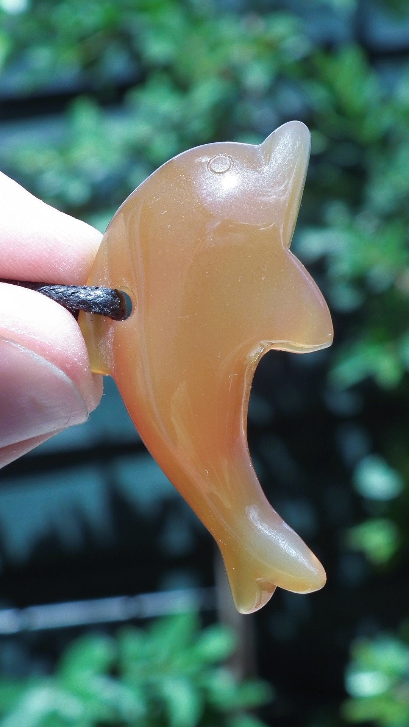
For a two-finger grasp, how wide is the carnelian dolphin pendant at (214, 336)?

It measures about 2.2 centimeters.

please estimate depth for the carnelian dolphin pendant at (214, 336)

Depth: 8.8 centimeters.

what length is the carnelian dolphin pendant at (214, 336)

Roughly 4.2 centimeters at its longest.

